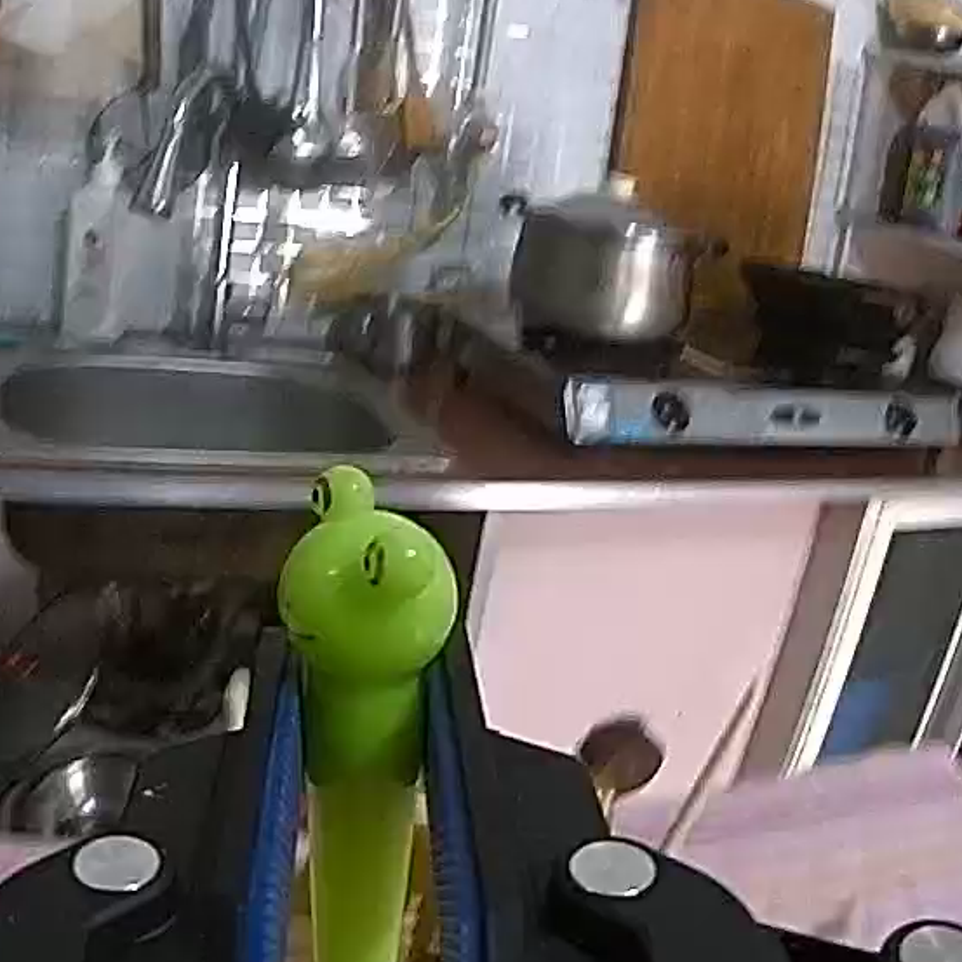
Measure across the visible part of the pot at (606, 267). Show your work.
True span: about 26.7 cm
Edge pixels: (512, 269), (715, 253)
Span in pixels = sqrt((715 - 512)^2 + (269 - 253)^2) = 204 px
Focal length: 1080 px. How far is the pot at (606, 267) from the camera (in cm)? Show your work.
Distance from the camera = focal length * true span / span in pixels = 1080 * 26.7 / 204 = 141.4 cm
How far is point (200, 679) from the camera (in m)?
1.440
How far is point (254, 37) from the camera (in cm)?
141.6
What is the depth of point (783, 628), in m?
1.461
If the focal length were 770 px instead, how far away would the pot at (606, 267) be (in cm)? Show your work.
Distance from the camera = focal length * true span / span in pixels = 770 * 26.7 / 204 = 100.8 cm
